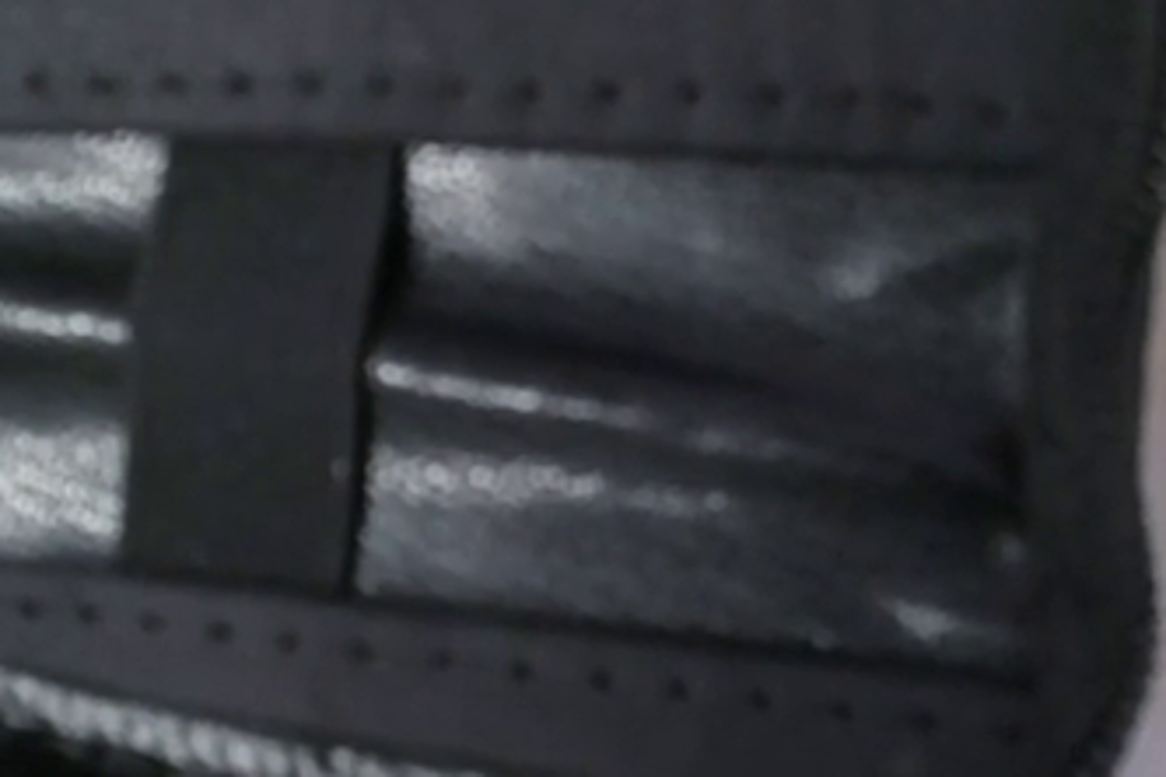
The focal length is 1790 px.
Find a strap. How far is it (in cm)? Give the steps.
Pixel: (267, 253)
Opposite edges: (224, 575), (279, 145)
Size in the image = sqrt((279 - 224)**2 + (575 - 145)**2) = 434 px
True size ~ 3.1 cm
Depth = focal length * true size / size in the image = 1790 * 3.1 / 434 = 12.8 cm
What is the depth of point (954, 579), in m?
0.115
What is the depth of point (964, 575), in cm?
11.5
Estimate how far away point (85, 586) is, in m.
0.130
